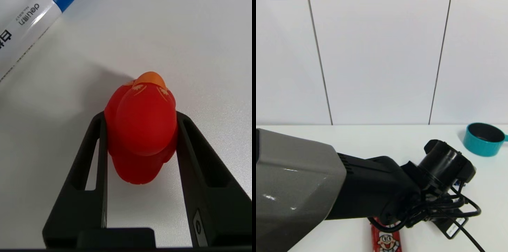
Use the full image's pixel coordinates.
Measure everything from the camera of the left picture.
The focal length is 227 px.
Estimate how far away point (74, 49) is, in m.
0.13
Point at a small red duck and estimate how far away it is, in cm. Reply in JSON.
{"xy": [141, 129], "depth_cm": 9.3}
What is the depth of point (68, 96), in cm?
13.4
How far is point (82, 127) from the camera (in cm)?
13.3
